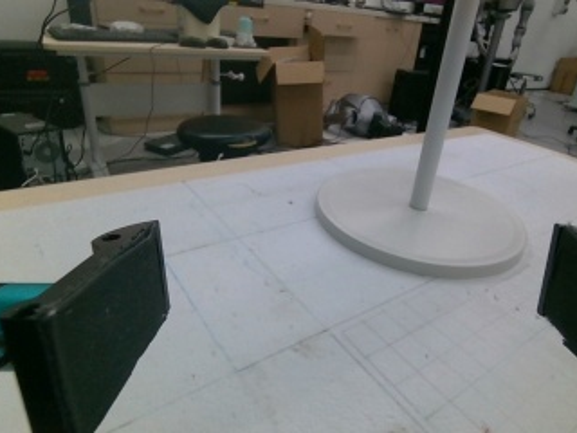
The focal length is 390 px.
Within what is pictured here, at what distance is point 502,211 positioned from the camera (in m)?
0.40

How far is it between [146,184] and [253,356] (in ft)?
0.86

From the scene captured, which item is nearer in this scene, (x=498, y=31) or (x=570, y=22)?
(x=498, y=31)

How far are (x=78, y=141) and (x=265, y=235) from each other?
2094mm

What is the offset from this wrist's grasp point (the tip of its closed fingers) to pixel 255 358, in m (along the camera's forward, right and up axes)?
(0.115, -0.036, -0.075)

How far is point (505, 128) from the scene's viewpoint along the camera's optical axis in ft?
9.00

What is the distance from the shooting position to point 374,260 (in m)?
0.32

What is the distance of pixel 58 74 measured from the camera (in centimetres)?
218.4

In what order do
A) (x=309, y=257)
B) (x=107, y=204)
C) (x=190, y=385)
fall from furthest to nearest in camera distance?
(x=107, y=204) > (x=309, y=257) > (x=190, y=385)

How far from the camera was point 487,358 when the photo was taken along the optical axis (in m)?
0.24

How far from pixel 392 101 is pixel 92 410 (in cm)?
355.3

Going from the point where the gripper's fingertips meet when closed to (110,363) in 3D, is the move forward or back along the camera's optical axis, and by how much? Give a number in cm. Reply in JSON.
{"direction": "back", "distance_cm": 4.4}

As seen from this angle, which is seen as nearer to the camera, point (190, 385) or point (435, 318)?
point (190, 385)

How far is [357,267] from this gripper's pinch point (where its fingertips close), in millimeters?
207

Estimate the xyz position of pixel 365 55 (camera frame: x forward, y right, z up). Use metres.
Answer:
(3.106, 0.618, 1.297)

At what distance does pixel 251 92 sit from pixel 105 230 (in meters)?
2.64

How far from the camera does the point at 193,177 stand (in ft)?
1.49

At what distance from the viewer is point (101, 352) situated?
66 mm

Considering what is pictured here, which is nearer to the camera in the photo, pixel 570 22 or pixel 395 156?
pixel 395 156

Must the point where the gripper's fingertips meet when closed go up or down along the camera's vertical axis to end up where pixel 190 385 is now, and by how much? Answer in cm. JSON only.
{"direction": "down", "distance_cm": 8.2}

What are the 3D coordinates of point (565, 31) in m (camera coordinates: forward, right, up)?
(4.165, 3.107, 2.078)

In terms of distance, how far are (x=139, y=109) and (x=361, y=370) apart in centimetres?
198.9

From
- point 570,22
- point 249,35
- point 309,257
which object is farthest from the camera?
point 570,22

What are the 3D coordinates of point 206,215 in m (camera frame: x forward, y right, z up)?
(0.373, -0.076, 0.001)

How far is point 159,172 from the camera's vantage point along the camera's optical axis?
45.8 centimetres

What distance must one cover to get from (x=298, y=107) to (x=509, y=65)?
2321 millimetres

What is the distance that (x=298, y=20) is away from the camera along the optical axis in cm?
268.6
